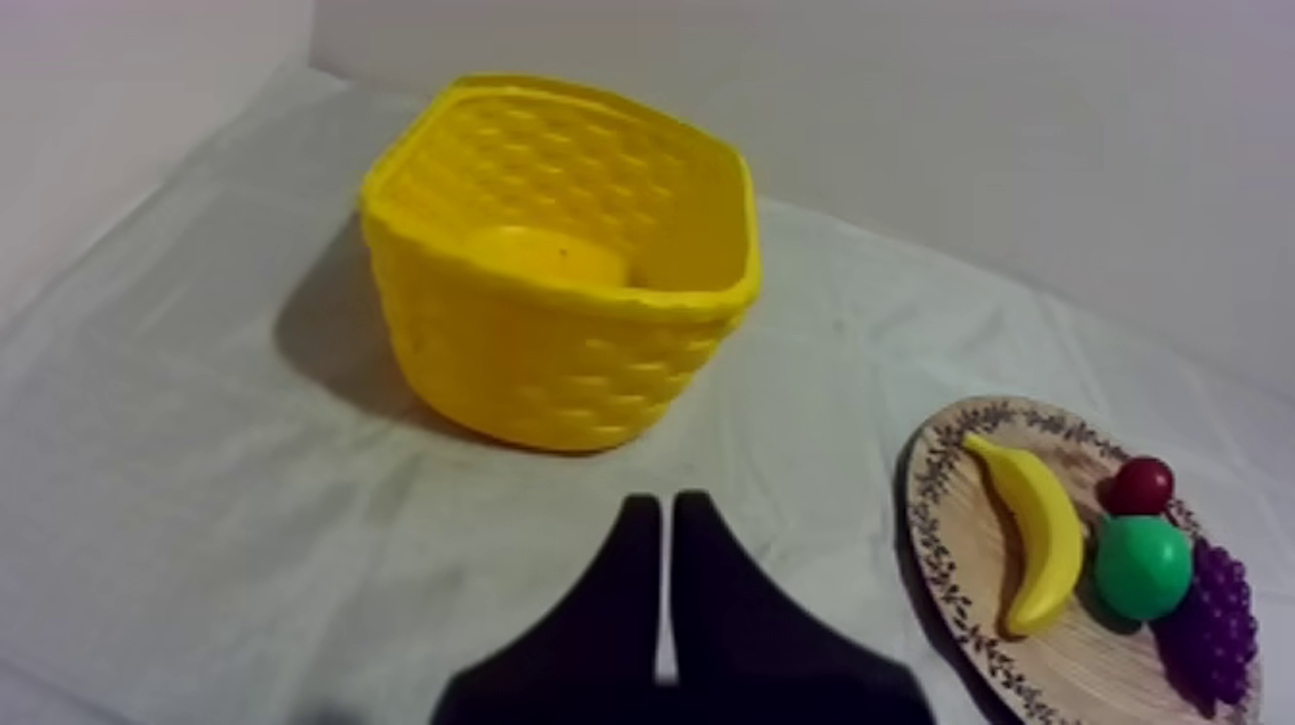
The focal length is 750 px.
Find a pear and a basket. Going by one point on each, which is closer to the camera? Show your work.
Pear: pixel (1143, 563), depth ≈ 36.9 cm
Basket: pixel (538, 357), depth ≈ 32.1 cm
Depths: 32.1 < 36.9
Closer to the camera: basket
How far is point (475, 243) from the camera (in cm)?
49.0
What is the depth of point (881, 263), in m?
0.658
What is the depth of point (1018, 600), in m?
0.361
